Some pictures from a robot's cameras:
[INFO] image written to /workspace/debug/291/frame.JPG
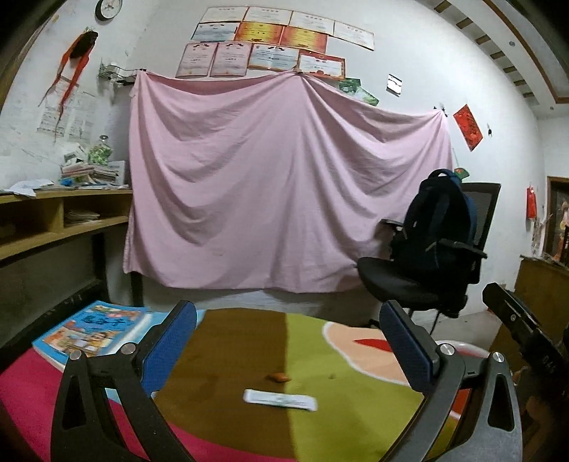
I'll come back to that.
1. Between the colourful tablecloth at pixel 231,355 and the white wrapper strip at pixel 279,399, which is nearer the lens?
The white wrapper strip
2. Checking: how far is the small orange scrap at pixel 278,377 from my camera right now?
23.2 centimeters
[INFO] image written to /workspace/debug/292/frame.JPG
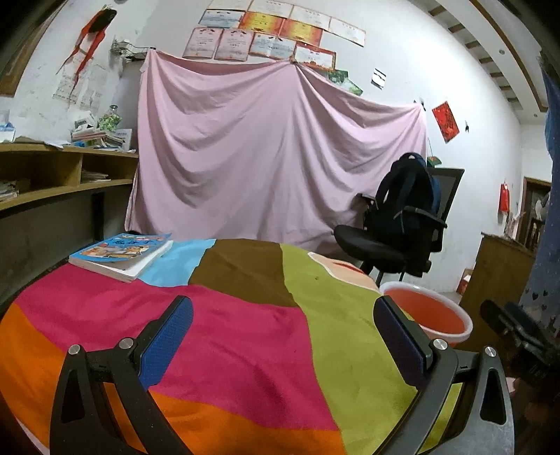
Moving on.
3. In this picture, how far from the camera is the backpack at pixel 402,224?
80.9 centimeters
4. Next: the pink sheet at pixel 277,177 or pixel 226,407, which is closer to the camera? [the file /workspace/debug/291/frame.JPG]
Pixel 226,407
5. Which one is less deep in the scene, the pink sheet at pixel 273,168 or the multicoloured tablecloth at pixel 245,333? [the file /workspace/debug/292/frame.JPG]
The multicoloured tablecloth
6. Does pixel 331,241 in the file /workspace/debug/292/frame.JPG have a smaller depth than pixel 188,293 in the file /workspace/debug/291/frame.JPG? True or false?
False
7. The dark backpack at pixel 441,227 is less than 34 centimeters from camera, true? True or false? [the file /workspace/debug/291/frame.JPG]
False
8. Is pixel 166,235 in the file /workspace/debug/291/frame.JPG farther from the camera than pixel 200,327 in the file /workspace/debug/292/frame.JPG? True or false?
True
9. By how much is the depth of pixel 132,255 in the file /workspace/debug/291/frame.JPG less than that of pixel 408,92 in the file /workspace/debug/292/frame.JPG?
25.7 centimeters
